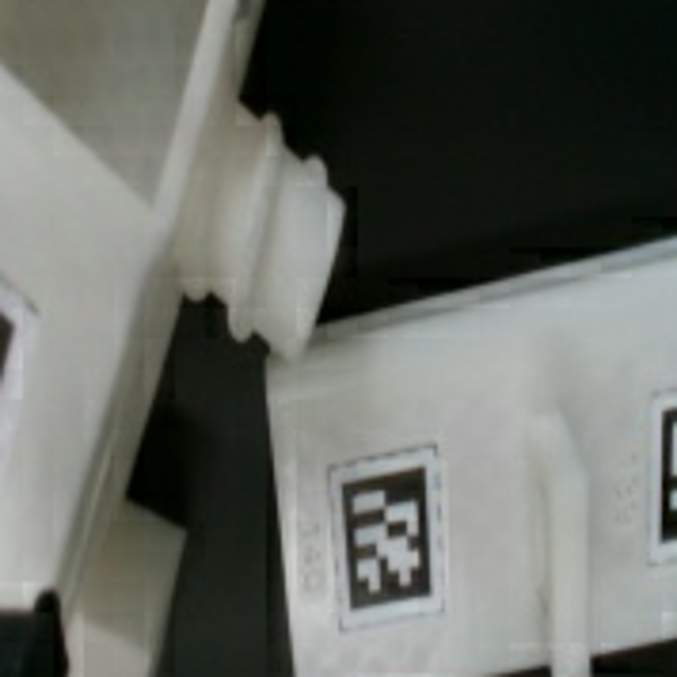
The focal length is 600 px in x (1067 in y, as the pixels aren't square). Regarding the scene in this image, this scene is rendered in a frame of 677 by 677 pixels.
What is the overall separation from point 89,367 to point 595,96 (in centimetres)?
11.3

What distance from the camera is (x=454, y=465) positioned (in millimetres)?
143

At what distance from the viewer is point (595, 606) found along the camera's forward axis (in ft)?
0.489

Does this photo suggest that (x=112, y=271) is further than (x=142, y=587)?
No

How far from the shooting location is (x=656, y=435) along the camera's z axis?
0.461ft

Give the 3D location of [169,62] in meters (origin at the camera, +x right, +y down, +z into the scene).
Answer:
(-0.038, -0.035, 0.136)

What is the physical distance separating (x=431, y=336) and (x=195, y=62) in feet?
0.218

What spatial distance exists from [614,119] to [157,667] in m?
0.142

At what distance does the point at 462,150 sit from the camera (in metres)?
0.141

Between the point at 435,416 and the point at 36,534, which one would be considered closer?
the point at 36,534

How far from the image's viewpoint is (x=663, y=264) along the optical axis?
5.32 inches

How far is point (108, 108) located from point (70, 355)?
5.7cm

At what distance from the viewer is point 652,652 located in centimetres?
16.6

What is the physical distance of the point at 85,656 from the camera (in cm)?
13.1

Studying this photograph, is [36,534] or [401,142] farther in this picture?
[401,142]

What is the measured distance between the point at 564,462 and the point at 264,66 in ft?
0.270

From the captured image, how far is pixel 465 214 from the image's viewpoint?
144 mm

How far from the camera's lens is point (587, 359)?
0.138 meters

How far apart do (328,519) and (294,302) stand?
1.88 inches

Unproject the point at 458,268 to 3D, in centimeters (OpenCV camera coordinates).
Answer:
(2.9, -1.0, 14.6)

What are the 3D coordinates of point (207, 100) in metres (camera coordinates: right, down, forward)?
(-0.021, -0.021, 0.096)
